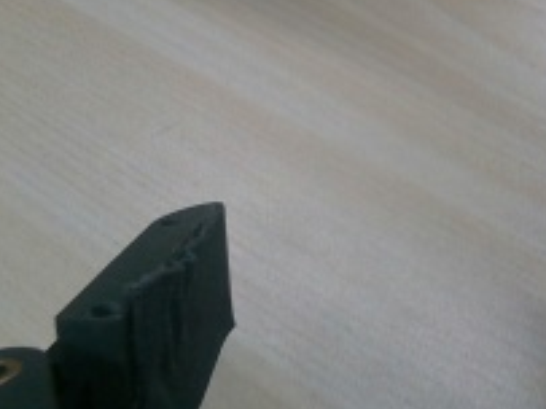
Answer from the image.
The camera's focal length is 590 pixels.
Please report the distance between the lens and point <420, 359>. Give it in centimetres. 11.5 cm
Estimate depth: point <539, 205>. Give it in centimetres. 12.6 cm
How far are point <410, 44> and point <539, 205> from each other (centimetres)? 5.8 cm
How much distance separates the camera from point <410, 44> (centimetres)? 15.6 cm
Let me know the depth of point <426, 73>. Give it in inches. 5.9 in
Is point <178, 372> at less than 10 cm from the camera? Yes
